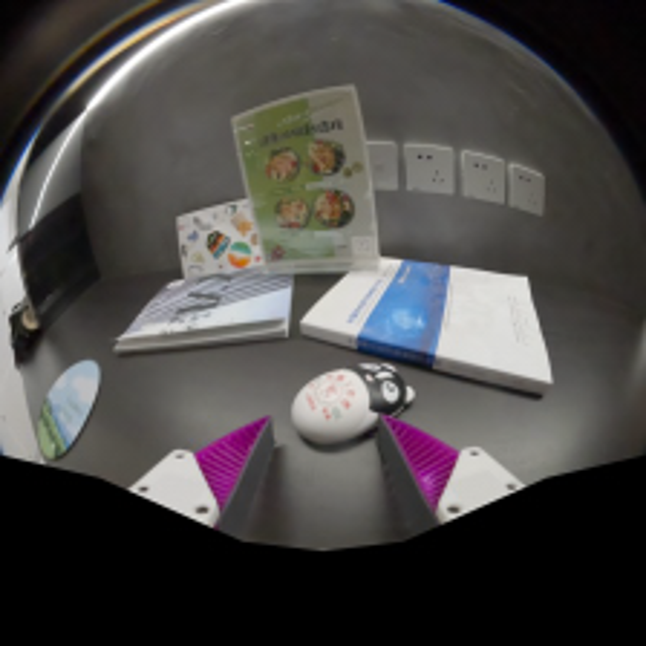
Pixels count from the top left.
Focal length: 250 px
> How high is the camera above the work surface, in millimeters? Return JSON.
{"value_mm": 189}
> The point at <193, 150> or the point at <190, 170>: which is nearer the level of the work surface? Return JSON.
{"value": "point at <190, 170>"}
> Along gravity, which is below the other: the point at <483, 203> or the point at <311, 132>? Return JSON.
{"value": "point at <483, 203>"}
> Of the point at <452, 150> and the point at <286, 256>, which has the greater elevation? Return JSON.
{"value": "point at <452, 150>"}
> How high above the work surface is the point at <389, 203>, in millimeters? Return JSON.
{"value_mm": 123}
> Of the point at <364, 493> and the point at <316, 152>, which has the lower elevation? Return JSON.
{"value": "point at <364, 493>"}
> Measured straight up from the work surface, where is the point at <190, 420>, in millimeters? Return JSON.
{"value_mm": 0}
